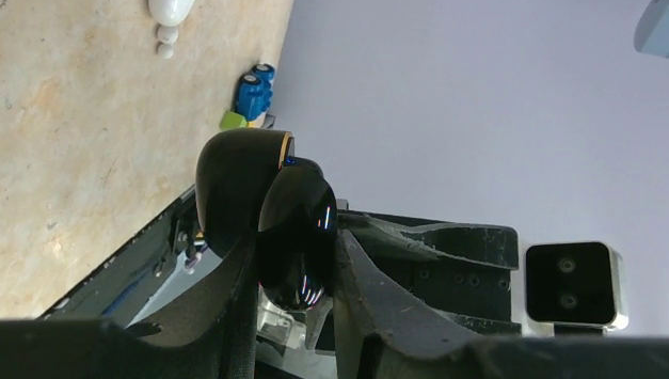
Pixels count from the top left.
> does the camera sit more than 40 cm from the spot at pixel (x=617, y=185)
Yes
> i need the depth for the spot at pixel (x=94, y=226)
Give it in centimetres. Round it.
About 36 cm
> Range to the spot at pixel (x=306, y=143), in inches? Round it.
About 36 in
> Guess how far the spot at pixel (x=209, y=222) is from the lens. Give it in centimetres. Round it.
About 15 cm
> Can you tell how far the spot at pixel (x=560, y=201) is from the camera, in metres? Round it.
About 0.86 m
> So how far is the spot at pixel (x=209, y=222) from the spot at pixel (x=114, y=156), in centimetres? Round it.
About 25 cm
